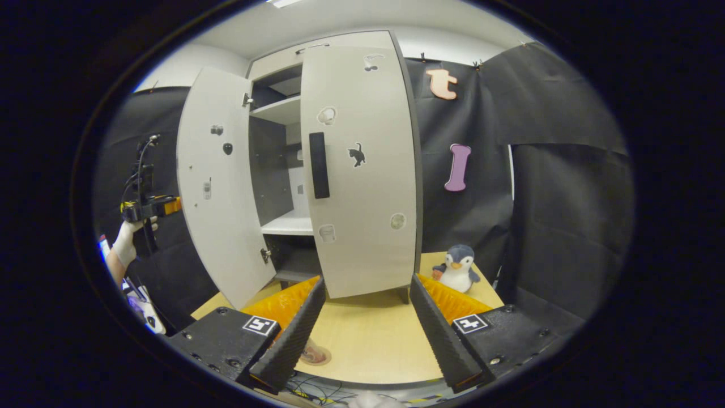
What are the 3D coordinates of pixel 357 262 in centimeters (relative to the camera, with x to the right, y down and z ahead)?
(-1.3, 15.5, 44.3)

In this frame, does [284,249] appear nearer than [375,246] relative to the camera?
No

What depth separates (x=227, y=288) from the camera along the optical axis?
13.58 inches

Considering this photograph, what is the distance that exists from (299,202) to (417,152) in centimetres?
55.7

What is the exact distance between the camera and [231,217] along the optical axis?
1.342 ft

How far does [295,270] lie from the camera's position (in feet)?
2.02

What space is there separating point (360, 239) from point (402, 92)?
0.43 metres

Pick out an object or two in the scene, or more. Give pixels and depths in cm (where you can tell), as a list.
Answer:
- cabinet [294, 56]
- wooden table [368, 340]: 39.8 cm

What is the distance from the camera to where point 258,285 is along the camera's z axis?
0.47 metres

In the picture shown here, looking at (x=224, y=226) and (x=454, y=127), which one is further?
(x=454, y=127)

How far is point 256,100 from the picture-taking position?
0.45m

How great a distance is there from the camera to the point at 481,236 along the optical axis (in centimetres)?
92.8

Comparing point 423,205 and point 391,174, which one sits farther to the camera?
point 423,205

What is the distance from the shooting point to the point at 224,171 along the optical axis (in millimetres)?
376

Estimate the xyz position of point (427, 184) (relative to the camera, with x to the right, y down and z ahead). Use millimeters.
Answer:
(347, -146, 927)

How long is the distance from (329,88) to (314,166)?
0.21 metres

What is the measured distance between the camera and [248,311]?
77 mm

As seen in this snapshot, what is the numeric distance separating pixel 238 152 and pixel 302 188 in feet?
1.15
